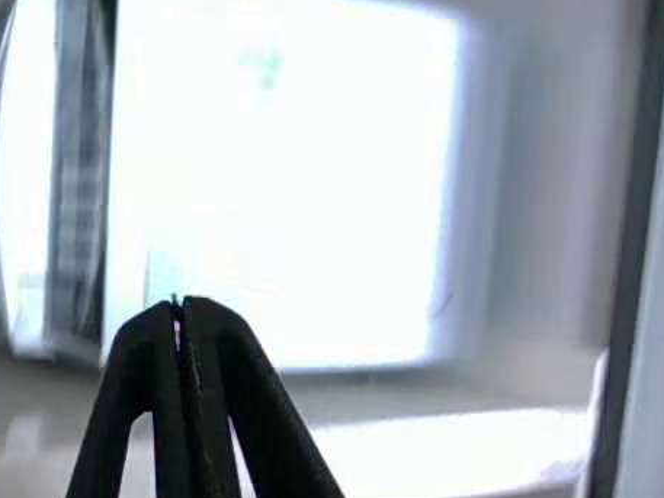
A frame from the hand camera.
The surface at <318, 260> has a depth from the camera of 28 inches.
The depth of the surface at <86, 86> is 26 inches.
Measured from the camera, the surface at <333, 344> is 29 inches away.
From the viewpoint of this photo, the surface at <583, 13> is 33 inches away.
